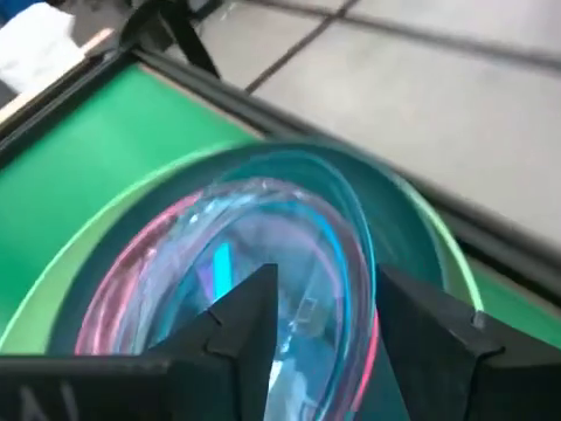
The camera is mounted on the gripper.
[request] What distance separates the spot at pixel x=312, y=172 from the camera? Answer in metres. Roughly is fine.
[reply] Somewhere near 0.20 m.
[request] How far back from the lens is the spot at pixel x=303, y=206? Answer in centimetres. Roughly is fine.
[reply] Somewhere near 19 cm.
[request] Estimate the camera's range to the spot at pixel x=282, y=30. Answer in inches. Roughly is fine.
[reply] Estimated at 84 in.
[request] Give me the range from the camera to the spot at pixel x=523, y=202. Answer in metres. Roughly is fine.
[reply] Estimated at 1.07 m.
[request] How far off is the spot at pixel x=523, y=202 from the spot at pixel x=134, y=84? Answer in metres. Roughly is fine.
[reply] Close to 1.08 m.
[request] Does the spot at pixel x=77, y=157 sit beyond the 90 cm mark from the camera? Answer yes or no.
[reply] No
